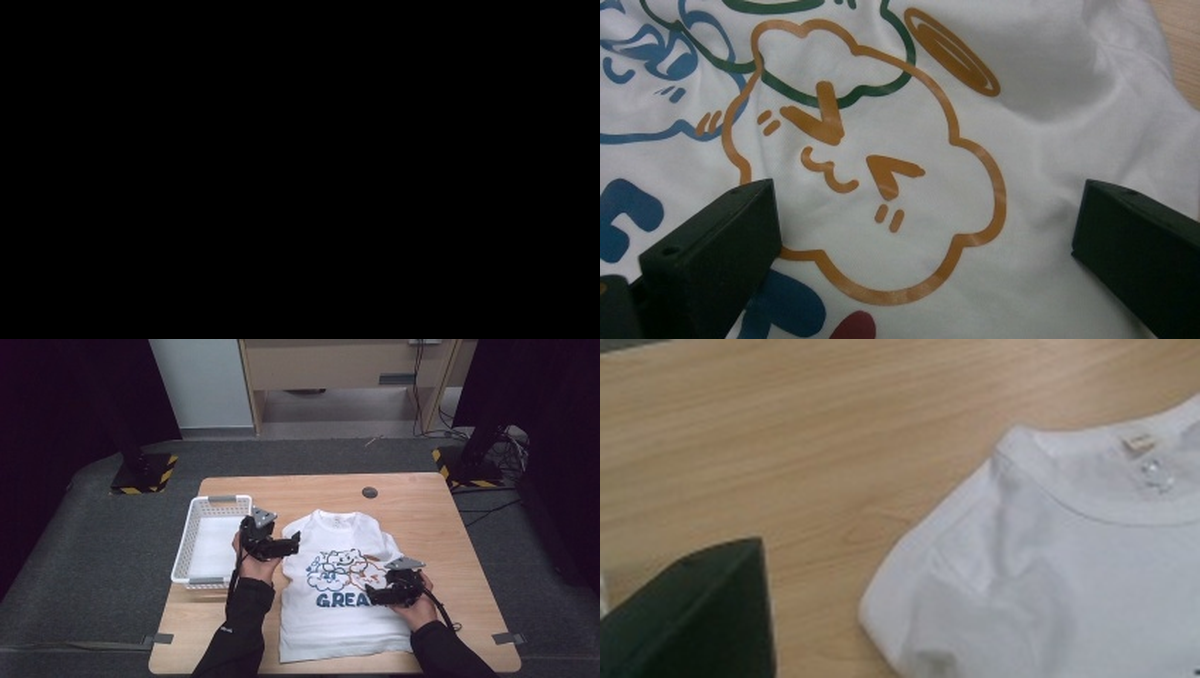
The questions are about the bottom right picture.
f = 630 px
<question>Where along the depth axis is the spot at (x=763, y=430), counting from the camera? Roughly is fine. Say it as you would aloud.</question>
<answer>thirty-four centimetres</answer>
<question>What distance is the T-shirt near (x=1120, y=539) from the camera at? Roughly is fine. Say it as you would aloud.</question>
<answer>twenty-eight centimetres</answer>
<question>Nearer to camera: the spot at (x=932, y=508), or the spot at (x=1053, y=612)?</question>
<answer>the spot at (x=1053, y=612)</answer>
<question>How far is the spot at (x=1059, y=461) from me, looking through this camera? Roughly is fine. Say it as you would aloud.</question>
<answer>thirty-one centimetres</answer>
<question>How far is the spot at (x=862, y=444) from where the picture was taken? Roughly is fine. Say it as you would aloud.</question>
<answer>thirty-three centimetres</answer>
